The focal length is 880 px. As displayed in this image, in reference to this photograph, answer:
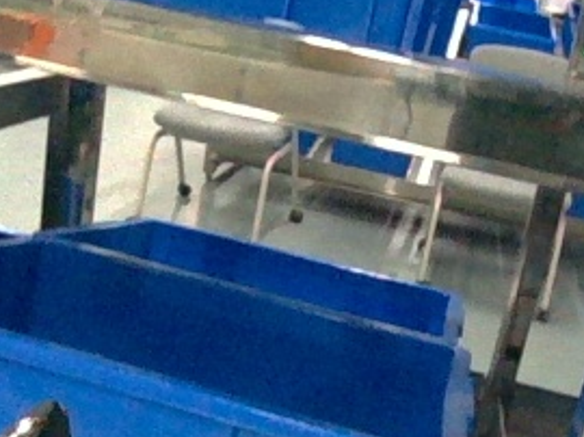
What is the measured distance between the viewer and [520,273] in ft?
3.645

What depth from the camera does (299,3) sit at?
2.284 feet

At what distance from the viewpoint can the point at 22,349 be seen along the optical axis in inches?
22.14

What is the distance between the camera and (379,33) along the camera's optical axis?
683mm

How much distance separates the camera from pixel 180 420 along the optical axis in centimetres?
55.1

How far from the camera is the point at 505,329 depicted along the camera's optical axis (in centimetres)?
114.1

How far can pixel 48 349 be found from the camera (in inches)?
21.97

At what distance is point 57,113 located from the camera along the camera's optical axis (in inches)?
48.65

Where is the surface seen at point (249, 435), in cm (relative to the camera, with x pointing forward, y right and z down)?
(54.3, -2.5, 13.5)

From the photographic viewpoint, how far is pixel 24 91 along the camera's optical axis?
3.755ft

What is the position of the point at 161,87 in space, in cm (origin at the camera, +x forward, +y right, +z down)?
(42.5, -6.2, -6.3)
